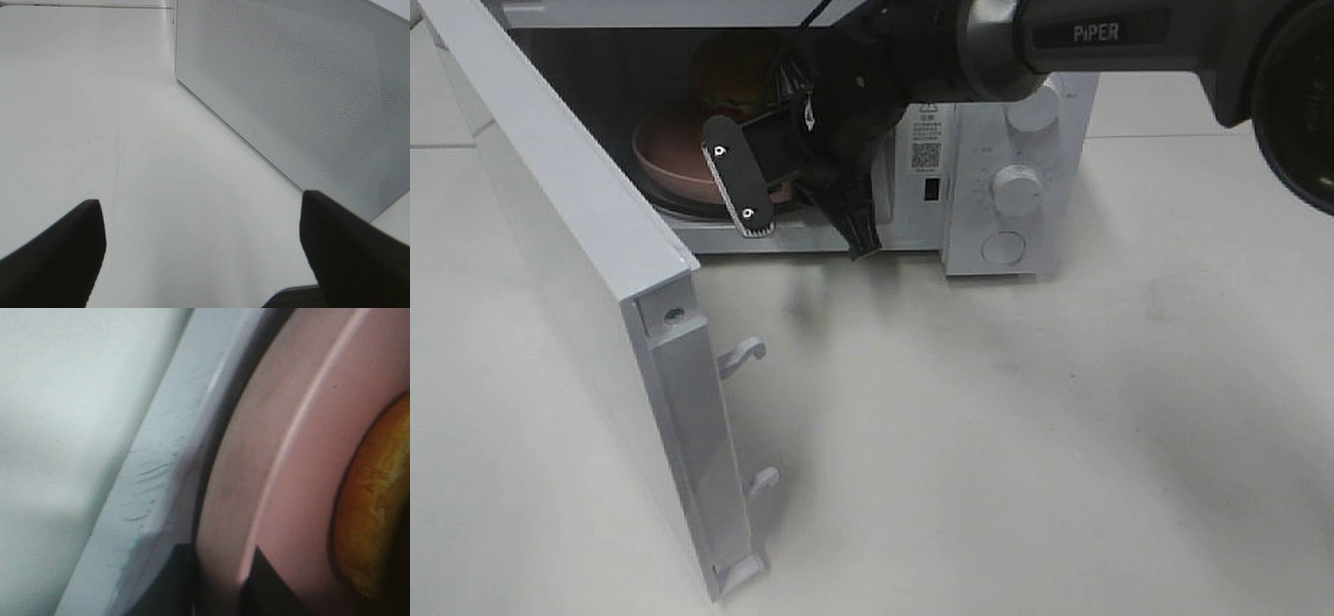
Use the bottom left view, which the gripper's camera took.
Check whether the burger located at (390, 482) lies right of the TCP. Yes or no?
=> Yes
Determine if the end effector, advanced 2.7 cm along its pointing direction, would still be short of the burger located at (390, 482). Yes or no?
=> Yes
